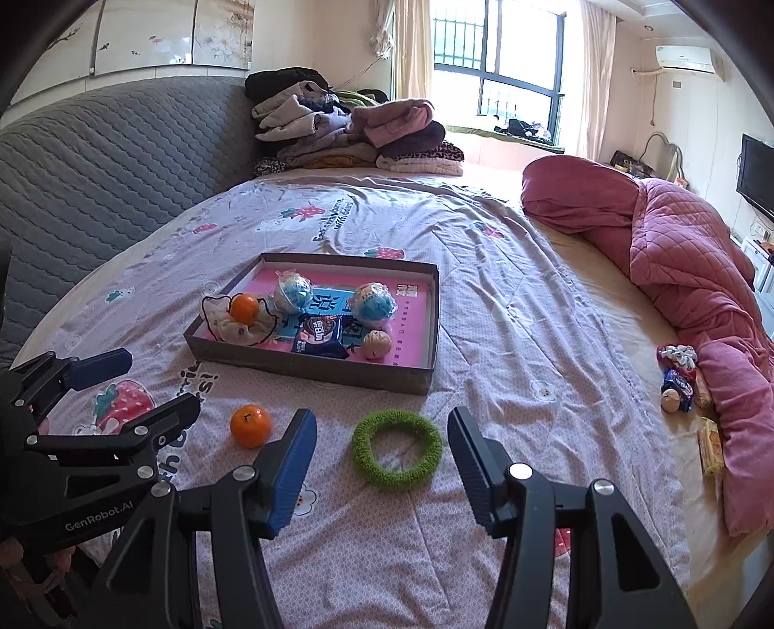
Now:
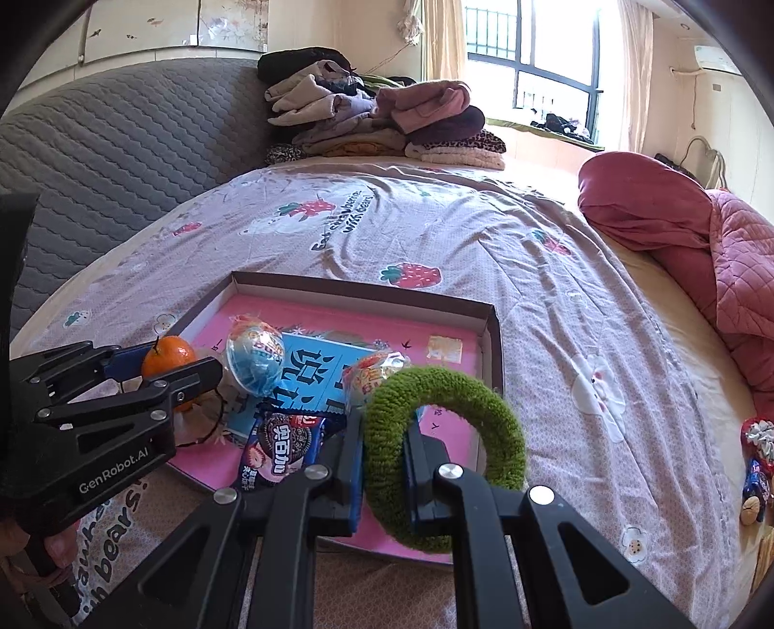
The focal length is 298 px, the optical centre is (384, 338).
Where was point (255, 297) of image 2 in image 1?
[279, 270]
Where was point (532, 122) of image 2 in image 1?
[495, 128]
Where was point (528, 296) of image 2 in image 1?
[465, 264]
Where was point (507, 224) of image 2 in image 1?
[455, 219]
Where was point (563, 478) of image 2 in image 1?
[484, 351]
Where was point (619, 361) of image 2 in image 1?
[530, 298]
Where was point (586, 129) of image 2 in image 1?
[547, 132]
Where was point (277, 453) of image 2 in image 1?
[316, 332]
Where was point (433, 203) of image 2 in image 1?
[399, 206]
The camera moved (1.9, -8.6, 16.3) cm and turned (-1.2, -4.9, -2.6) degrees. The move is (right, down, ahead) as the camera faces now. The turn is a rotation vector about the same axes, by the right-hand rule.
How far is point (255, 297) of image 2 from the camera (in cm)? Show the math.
Same point in image 1: (279, 270)
Lens distortion: too large to triangulate
Estimated depth ≈ 32.4 cm
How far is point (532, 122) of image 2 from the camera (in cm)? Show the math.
Same point in image 1: (495, 128)
Lens distortion: too large to triangulate
Estimated depth ≈ 196.8 cm
